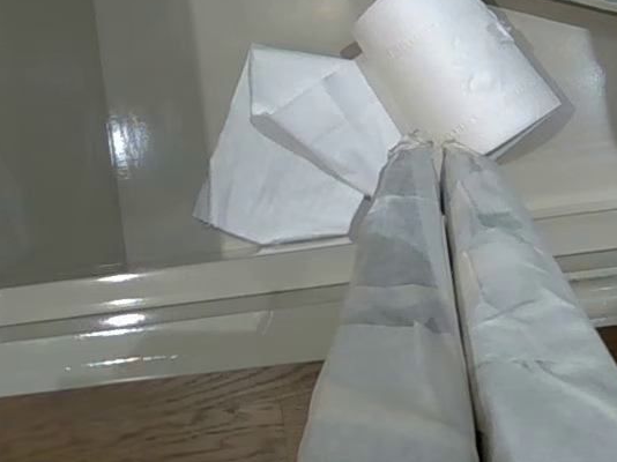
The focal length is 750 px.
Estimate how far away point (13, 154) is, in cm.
34.3
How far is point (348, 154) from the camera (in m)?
0.423
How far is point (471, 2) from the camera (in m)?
0.402
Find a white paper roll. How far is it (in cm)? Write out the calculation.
Position in the image: (456, 83)
Edge pixels: (388, 113), (503, 26)
Size in pixels = sqrt((503 - 388)**2 + (113 - 26)**2) = 144 px
Actual size ~ 7.8 cm
Depth = focal length * actual size / size in pixels = 750 * 7.8 / 144 = 40.6 cm
